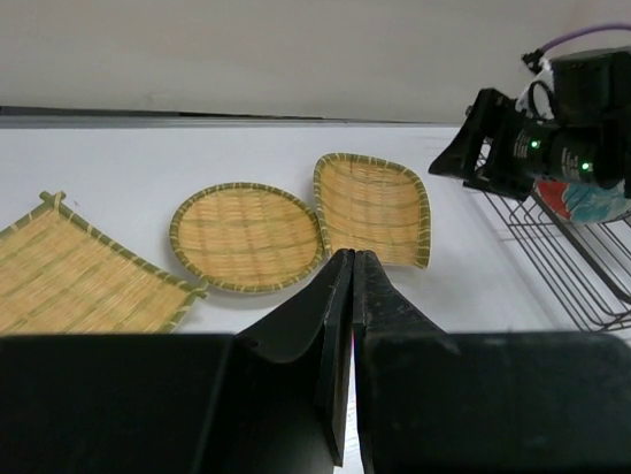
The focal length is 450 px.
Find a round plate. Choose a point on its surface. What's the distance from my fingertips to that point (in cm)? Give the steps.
Where the fingertips would meet: pixel (353, 257), depth: about 14.9 cm
Round plate: pixel (244, 236), depth: about 53.8 cm
Ahead = object depth - fingertip depth = 53.8 - 14.9 = 38.9 cm
Right of the fingertips: about -14.6 cm
Down from the fingertips: about 1.8 cm
Distance = sqrt(ahead^2 + right^2 + down^2) = sqrt(38.9^2 + (-14.6)^2 + 1.8^2) = 41.6 cm
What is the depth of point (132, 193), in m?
0.549
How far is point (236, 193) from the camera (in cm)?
57.9
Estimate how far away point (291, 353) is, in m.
0.067
